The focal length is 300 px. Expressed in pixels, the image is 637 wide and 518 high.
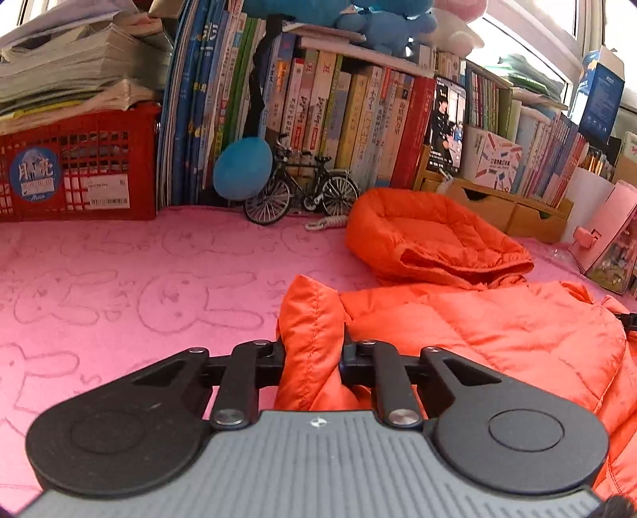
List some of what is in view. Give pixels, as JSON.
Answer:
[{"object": "orange puffer jacket", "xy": [477, 318]}]

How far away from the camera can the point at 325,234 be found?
354mm

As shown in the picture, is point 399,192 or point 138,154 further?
point 399,192

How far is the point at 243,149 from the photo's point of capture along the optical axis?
1.013 ft

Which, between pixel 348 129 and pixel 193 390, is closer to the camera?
pixel 193 390

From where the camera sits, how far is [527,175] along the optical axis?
0.472 metres

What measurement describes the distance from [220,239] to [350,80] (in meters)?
0.272

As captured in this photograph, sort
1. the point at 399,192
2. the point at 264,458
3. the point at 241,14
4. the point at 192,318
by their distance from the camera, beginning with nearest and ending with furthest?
the point at 264,458 → the point at 192,318 → the point at 241,14 → the point at 399,192

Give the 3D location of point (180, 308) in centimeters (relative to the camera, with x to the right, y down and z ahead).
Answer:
(-10.6, 3.8, 20.9)

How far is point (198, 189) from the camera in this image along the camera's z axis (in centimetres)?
33.5

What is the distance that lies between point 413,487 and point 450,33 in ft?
1.815

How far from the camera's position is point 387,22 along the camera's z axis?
1.017 ft

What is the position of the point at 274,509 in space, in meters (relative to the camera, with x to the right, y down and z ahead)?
(-0.007, 0.040, 0.035)

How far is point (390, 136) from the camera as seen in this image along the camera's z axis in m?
0.399

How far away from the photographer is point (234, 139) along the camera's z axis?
0.322 m

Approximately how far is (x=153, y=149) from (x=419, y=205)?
0.339 m

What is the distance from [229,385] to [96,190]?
0.333 meters

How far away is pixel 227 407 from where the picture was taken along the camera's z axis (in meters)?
0.063
